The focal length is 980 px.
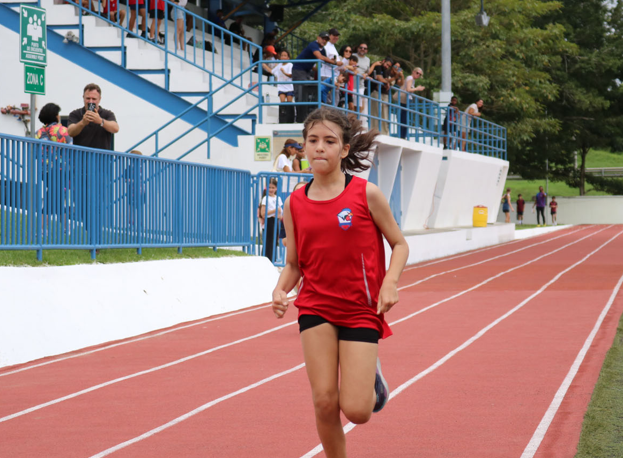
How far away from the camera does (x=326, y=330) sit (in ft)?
15.4

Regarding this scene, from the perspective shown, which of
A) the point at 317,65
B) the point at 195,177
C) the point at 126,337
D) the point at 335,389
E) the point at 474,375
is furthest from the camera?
the point at 317,65

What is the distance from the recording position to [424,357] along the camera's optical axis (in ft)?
32.4

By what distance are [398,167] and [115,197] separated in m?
15.7

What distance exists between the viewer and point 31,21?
10.0m

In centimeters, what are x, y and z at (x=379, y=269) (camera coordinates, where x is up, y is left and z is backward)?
(-20, -34, -485)

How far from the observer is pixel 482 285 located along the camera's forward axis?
18447 millimetres

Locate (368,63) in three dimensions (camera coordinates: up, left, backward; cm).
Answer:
(426, -147, -2522)

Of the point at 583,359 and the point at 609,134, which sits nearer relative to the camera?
the point at 583,359

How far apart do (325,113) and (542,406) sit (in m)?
3.55

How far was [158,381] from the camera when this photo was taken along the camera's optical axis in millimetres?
8696

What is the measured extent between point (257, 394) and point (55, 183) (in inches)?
174

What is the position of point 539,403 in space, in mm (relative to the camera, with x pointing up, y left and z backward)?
(-1339, -1746, -7477)

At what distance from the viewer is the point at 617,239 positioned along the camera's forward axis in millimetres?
38421

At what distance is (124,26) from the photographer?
21935 millimetres

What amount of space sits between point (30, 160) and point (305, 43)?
2540cm

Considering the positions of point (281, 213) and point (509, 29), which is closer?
point (281, 213)

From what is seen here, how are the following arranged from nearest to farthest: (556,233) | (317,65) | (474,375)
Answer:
(474,375), (317,65), (556,233)

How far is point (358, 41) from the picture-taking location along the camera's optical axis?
4323cm

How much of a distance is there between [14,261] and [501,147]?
33.5m

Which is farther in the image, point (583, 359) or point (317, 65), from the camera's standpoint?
point (317, 65)

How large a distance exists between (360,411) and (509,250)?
27.2 meters

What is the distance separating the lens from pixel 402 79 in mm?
27703
